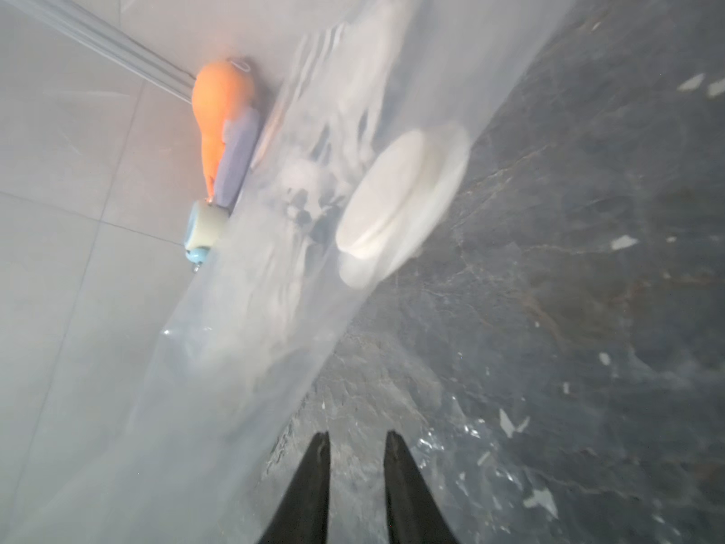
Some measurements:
Of the point at (179,20) and the point at (613,271), the more distant from the viewpoint is the point at (179,20).
Measured point to point, the point at (644,228) and the point at (438,446) are 0.114 meters apart.
The real-world distance between the point at (620,483) and the point at (453,346) is approximately 0.070 meters.
Out of the point at (644,228) and the point at (438,446), the one further from the camera is the point at (438,446).
Between the point at (453,346) and the point at (620,483), the more distant from the lens is the point at (453,346).
